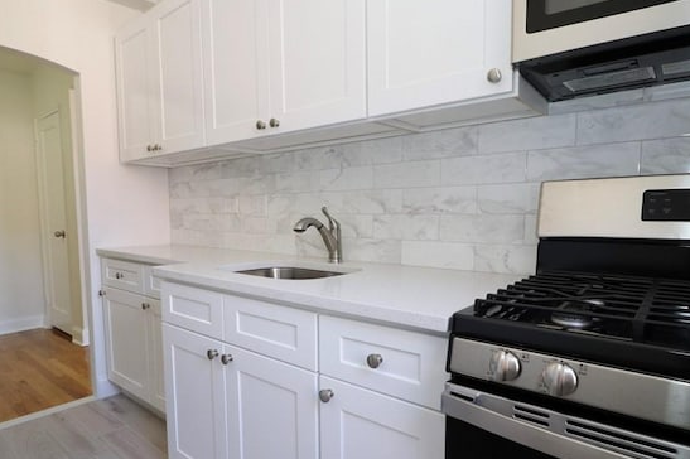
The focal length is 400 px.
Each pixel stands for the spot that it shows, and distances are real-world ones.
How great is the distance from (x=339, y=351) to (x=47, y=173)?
13.3 feet

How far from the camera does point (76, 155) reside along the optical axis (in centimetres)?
254

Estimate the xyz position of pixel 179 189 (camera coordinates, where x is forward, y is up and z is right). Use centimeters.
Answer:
(282, 27, -113)

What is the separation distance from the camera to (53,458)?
1.96 metres

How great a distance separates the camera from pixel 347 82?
1361 mm

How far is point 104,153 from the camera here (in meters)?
2.58

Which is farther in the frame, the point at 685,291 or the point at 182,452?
the point at 182,452

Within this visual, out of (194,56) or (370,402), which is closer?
(370,402)

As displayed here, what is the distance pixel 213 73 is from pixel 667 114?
175 cm

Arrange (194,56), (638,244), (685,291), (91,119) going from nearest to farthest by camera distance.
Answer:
1. (685,291)
2. (638,244)
3. (194,56)
4. (91,119)

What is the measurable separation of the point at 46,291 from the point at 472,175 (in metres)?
4.41

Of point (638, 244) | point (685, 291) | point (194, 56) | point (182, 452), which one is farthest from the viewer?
point (194, 56)

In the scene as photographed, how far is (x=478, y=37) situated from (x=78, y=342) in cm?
399

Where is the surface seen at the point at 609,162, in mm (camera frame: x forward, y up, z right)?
(1147, 198, 777)

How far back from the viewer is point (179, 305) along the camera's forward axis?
1602 millimetres

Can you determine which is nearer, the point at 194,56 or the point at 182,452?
the point at 182,452

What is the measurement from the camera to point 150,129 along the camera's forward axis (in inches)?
92.0

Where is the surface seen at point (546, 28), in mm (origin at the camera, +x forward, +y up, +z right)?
(912, 467, 469)

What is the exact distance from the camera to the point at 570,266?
1139mm

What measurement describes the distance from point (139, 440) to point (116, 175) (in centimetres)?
158

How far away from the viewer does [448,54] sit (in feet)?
3.65

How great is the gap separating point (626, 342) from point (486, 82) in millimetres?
717

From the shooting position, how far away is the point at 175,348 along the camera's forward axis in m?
1.64
